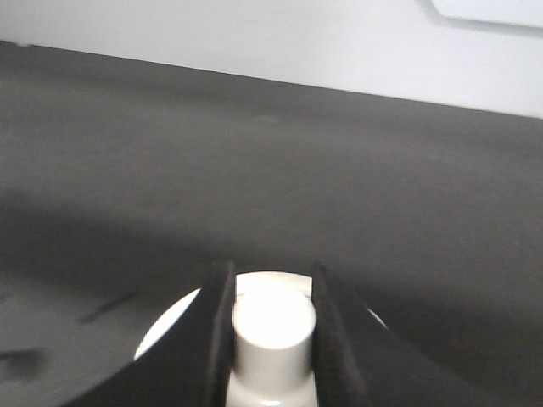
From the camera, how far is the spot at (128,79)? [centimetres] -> Its depth is about 66.0 cm.
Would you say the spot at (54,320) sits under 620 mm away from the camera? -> Yes.
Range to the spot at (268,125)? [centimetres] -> 56.0 cm from the camera.
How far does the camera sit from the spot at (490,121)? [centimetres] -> Somewhere near 62.2 cm.
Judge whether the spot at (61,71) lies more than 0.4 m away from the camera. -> Yes.
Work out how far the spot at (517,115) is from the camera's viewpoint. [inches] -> The spot at (517,115) sits about 25.5 in away.
